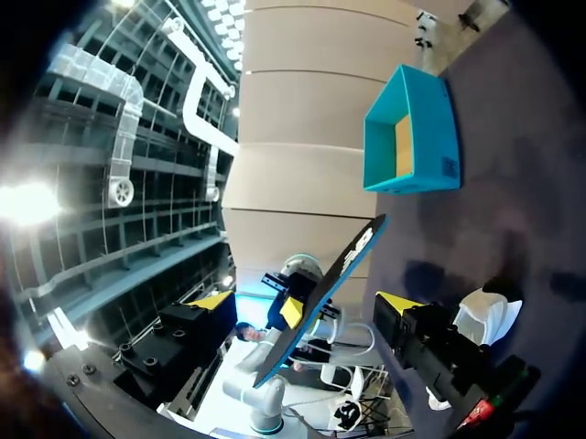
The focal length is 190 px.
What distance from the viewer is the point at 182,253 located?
14.810 feet

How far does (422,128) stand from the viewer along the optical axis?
31.1 centimetres

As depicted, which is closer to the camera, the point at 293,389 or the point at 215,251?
the point at 293,389

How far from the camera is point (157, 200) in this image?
146.60 inches

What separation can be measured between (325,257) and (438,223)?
1510mm

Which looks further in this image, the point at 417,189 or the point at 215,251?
the point at 215,251

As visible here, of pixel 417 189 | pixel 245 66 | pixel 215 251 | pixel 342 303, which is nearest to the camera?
pixel 417 189

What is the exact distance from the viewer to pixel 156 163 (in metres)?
3.310

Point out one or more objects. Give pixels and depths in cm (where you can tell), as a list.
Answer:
- insole [330,275]
- shoebox [431,137]: 31.3 cm

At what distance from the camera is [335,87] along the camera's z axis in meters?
1.490

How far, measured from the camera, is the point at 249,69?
138.6 cm

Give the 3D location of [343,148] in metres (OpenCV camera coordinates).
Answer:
(0.385, -0.777, 1.823)

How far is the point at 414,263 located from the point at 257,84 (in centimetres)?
195.9

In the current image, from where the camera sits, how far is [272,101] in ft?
5.193

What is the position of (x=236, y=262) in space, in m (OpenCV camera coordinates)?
(-0.765, 0.409, 2.013)

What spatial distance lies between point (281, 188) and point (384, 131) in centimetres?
116.2

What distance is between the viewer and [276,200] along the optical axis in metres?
1.663

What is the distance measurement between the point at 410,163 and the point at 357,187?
1162 mm
